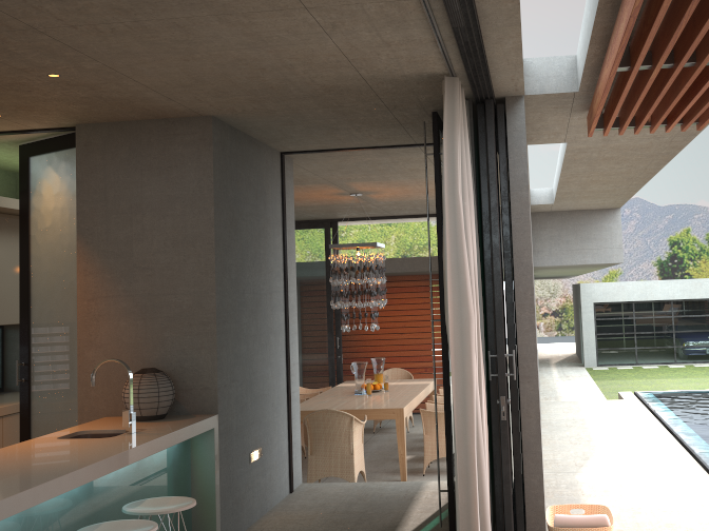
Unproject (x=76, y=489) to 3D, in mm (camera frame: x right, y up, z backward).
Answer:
(-1387, -1119, -4860)

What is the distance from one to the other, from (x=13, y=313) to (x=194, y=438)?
8.92ft

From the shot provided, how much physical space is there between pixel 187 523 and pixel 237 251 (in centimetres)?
193

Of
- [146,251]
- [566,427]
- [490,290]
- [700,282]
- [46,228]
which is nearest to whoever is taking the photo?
[490,290]

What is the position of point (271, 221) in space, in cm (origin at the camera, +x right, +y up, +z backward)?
(-69, 37, -789)

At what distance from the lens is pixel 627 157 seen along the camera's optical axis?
925 cm

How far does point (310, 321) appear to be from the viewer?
1561cm

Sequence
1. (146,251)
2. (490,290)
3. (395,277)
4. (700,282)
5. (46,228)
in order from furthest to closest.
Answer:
(700,282), (395,277), (46,228), (146,251), (490,290)

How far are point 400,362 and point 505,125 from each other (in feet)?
42.5

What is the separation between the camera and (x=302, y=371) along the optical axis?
15.6 meters

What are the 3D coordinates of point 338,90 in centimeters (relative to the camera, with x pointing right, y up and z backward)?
(-10, 110, -581)

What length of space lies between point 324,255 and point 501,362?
9.82m

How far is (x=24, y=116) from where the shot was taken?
6382 mm

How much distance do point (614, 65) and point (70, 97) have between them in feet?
10.9

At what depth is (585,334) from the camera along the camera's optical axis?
30650 millimetres

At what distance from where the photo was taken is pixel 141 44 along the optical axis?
184 inches

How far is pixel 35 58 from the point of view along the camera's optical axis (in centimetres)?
489

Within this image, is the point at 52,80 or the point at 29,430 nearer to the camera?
the point at 52,80

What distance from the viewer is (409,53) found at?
4.95 meters

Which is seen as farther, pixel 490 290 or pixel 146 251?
pixel 146 251

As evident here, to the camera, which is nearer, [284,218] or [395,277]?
[284,218]

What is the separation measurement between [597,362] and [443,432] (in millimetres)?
21828

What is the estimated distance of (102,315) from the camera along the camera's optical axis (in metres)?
6.62
